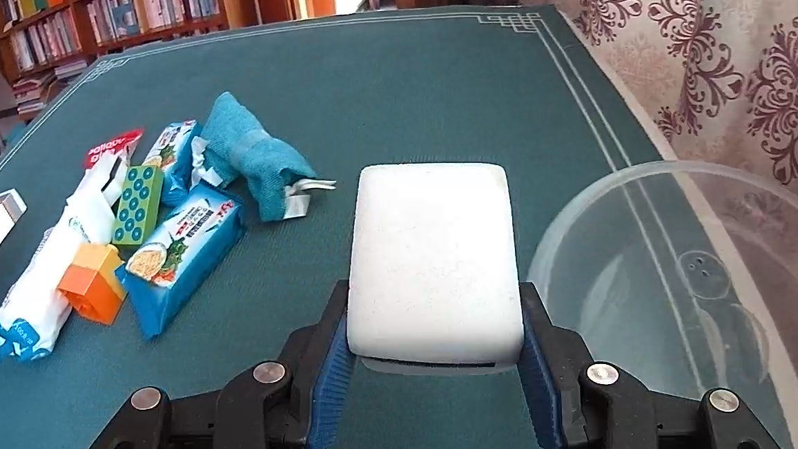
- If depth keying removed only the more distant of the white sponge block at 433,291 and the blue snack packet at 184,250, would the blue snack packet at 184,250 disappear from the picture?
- yes
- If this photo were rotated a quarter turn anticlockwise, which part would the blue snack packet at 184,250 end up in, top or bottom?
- bottom
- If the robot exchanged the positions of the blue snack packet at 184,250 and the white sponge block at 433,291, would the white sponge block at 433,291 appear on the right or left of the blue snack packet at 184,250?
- left
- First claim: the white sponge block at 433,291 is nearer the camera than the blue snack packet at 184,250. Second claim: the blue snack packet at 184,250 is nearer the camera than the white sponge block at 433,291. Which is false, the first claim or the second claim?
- the second claim
